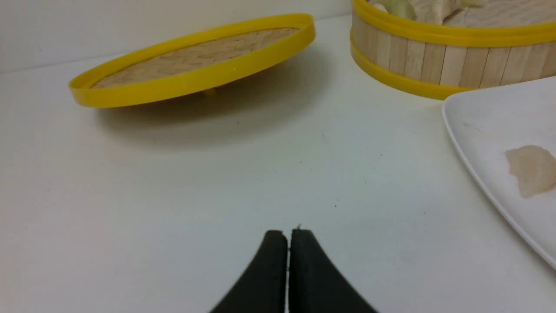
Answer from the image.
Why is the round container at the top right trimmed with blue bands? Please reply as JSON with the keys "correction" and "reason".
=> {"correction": "The bands are yellow, not blue.", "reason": "The photo doesn't show why that colour was chosen."}
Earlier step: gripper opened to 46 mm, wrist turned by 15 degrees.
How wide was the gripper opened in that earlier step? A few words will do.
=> Opened to 46 mm
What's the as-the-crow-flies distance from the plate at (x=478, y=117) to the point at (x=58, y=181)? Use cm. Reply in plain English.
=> It comes to 38 centimeters.
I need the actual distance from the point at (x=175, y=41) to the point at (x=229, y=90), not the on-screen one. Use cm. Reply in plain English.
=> Best guess: 12 centimeters.
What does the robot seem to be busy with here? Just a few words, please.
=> Probably handling a basket and its lid
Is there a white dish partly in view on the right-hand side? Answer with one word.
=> Yes
